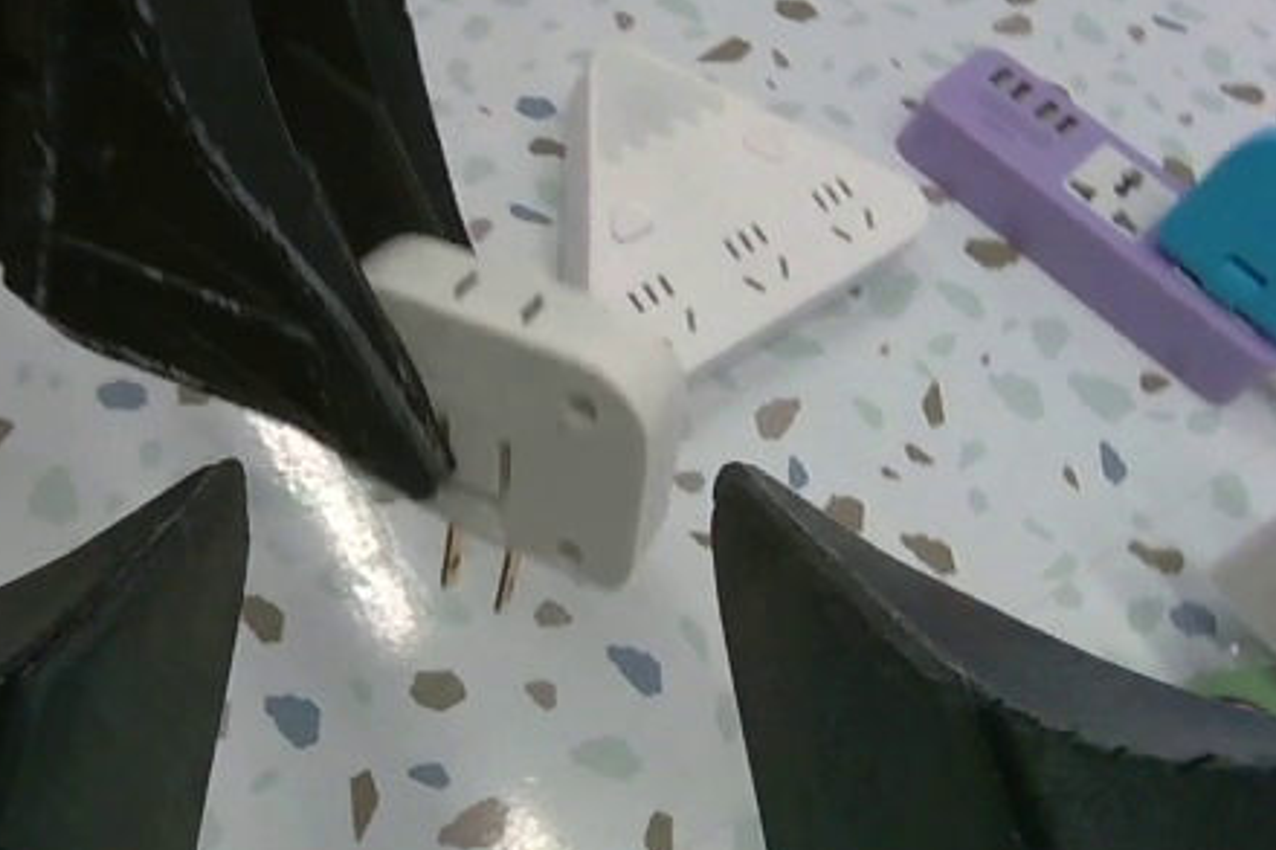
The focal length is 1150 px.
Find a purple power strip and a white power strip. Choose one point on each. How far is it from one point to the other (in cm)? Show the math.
Purple power strip: at (996, 134), depth ~ 43.1 cm
White power strip: at (717, 219), depth ~ 38.8 cm
Difference across the image ~ 12.1 cm
Depth difference = 43.1 - 38.8 = 4.3 cm
Distance = sqrt(difference across the image**2 + depth difference**2) = sqrt(12.1**2 + 4.3**2) = 12.8 cm
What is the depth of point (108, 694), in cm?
9.6
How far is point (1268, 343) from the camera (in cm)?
39.2
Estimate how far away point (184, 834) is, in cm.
12.0
